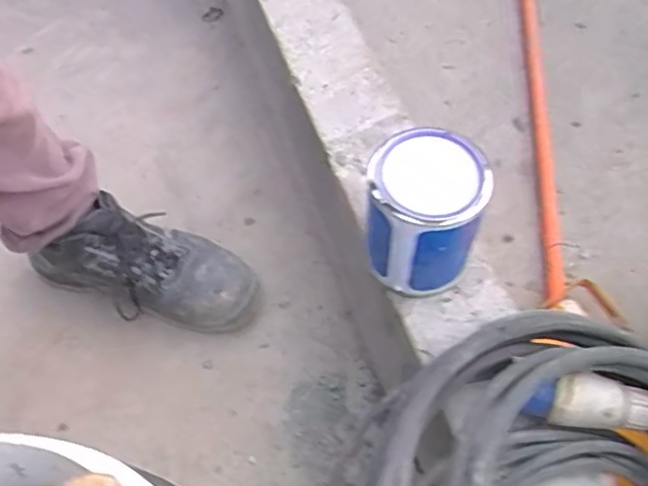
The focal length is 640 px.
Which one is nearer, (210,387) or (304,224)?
(210,387)

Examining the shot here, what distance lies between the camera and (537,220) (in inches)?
34.16

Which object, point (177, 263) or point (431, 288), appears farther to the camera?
point (177, 263)

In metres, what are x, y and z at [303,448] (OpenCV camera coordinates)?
(-0.023, 0.232, 0.722)

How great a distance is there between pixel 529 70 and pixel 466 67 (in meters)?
0.102

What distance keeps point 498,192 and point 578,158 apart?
0.163 m

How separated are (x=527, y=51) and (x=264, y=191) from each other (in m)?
0.485

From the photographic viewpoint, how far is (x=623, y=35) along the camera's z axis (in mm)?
1005

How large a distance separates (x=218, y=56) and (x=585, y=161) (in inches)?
24.09

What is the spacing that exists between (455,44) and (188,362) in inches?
25.49

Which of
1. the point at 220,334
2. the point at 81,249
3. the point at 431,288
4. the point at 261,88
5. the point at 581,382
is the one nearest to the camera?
the point at 581,382

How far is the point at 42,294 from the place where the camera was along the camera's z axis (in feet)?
2.799

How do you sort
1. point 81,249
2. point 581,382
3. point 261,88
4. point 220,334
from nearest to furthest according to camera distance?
point 581,382, point 81,249, point 220,334, point 261,88

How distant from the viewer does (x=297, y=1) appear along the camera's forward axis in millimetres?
814

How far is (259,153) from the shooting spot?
0.938m

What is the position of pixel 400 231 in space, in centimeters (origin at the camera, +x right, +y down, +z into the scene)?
(6.2, -0.9, 50.9)

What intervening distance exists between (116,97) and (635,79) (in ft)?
2.690

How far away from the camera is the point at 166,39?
3.653ft

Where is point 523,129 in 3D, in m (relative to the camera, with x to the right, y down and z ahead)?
(0.302, -0.172, 0.950)

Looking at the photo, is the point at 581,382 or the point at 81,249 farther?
the point at 81,249

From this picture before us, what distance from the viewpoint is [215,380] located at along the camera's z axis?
2.530 ft

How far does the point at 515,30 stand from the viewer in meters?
1.033

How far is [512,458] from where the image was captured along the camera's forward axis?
51.1 centimetres
